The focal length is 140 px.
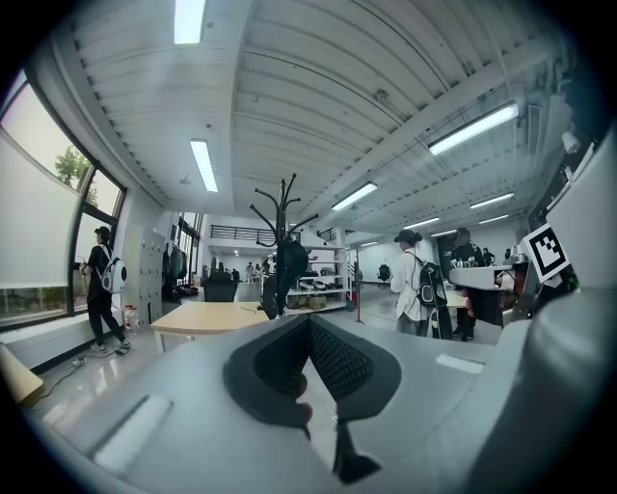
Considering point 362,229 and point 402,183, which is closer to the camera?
point 402,183

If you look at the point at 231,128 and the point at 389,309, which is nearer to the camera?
the point at 231,128

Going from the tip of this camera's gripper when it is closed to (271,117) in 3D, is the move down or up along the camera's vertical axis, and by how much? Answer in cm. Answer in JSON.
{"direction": "up", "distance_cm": 150.8}

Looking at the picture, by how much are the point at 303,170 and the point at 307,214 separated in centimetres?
161.5

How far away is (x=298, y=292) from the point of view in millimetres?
3451

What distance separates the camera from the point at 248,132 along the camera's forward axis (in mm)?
1457

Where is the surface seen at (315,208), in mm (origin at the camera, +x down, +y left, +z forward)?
(-910, -199, 3417)

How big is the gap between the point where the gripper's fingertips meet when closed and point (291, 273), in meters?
0.567

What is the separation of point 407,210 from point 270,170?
385.4 centimetres

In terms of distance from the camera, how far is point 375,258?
5.206 meters

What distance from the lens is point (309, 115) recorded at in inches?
50.44

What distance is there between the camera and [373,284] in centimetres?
526.2

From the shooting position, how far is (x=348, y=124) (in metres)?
1.389

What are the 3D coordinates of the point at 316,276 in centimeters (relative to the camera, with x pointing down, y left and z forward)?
(81.0, -25.0, 386.3)

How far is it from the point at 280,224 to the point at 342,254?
390.8cm

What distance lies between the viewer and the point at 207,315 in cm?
116.6

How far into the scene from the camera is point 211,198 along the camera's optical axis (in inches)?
112.59

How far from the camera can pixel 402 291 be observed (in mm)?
1277

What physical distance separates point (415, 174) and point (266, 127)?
2.563 m

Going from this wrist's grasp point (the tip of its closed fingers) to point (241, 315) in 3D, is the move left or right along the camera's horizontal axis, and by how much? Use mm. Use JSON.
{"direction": "left", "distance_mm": 649}

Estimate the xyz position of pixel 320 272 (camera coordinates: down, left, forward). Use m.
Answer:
(0.751, -0.377, 4.119)

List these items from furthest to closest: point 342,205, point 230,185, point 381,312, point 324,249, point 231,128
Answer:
point 324,249
point 381,312
point 342,205
point 230,185
point 231,128

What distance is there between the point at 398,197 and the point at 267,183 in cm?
296.2

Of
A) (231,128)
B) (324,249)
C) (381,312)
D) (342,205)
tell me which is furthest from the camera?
(324,249)

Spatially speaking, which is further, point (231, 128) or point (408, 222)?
point (408, 222)

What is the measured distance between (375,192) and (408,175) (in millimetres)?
801

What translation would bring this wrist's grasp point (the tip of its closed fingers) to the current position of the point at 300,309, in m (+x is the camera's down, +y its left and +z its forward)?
(1.512, 0.187, 3.331)
